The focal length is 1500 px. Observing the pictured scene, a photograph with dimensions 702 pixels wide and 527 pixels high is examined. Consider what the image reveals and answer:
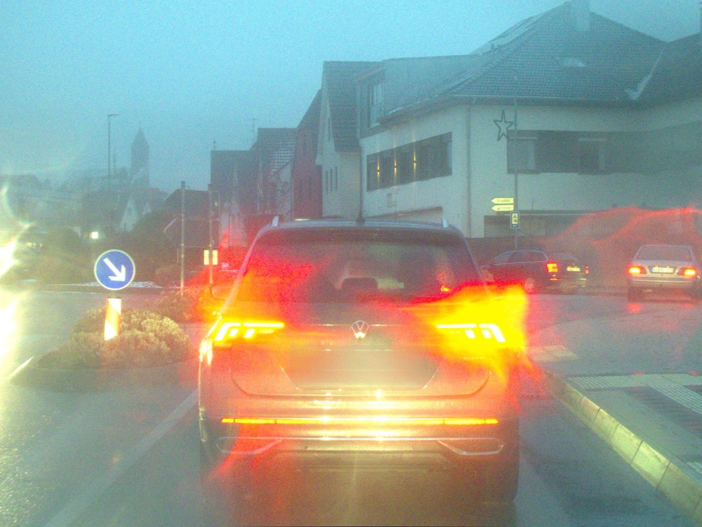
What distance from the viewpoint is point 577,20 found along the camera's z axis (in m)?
66.9

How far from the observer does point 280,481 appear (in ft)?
25.2

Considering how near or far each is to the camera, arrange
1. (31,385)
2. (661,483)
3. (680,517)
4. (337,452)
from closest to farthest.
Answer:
(337,452), (680,517), (661,483), (31,385)

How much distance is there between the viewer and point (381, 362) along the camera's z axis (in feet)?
25.5

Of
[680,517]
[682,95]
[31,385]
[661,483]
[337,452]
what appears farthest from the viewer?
[682,95]

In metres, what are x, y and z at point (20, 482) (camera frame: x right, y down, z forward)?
(-2.05, 1.35, 9.32)

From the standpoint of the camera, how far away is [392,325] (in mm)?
7765

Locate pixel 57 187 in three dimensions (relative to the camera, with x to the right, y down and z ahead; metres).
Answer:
(-3.05, -0.78, 15.64)

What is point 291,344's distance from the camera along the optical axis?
7750 mm

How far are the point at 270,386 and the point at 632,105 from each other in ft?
180

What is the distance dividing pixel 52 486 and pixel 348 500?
7.87 ft

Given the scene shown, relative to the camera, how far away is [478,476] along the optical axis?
7.75m

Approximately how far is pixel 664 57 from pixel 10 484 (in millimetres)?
58344

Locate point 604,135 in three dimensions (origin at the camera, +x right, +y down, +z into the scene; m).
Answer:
(10.25, -5.16, 60.77)

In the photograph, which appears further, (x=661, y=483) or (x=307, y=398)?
(x=661, y=483)

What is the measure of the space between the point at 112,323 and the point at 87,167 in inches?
65.4

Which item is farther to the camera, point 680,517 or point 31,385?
point 31,385

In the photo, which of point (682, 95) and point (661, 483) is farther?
point (682, 95)

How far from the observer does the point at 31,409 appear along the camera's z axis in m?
12.7

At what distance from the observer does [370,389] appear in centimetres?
774

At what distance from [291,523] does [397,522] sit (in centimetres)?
56

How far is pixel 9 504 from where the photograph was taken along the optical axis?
8683 millimetres

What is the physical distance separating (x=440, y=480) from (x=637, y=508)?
1521 mm
